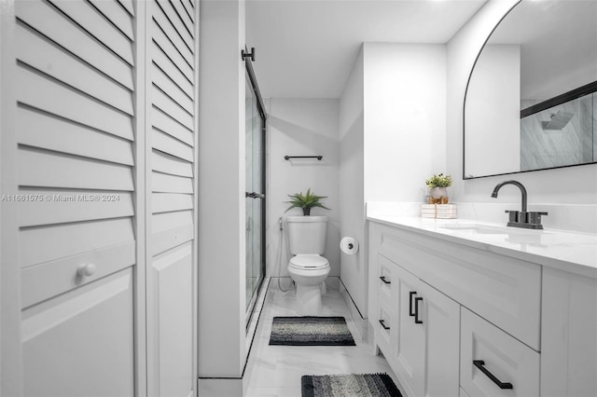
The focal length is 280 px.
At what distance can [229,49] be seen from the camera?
132cm

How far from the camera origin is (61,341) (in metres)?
0.53

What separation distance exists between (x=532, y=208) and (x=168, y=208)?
5.29 feet

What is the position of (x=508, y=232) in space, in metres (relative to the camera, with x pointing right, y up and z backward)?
(0.90, -0.15, -1.19)

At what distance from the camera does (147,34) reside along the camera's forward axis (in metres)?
0.82

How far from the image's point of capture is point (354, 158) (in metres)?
2.42

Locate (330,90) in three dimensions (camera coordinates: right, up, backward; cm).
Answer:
(35, 116, -300)

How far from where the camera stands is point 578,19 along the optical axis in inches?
44.5

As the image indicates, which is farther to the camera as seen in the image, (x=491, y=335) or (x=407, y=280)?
(x=407, y=280)

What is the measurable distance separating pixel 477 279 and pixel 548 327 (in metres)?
0.25

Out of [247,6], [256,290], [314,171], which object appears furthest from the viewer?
[314,171]

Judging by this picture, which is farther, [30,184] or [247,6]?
[247,6]

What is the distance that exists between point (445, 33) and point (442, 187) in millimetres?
1088

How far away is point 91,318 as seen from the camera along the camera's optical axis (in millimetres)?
610

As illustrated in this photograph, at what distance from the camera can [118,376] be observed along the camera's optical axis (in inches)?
27.6

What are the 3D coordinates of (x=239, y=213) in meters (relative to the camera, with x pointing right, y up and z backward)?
(-0.28, -0.07, -1.33)

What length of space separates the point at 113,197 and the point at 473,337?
1092 mm

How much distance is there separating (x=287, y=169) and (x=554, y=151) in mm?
2352

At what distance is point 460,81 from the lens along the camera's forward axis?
74.9 inches

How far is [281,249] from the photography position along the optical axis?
10.5ft

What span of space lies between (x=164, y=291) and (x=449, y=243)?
3.31 feet

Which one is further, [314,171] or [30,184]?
[314,171]

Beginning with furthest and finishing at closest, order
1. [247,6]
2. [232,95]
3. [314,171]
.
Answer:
1. [314,171]
2. [247,6]
3. [232,95]
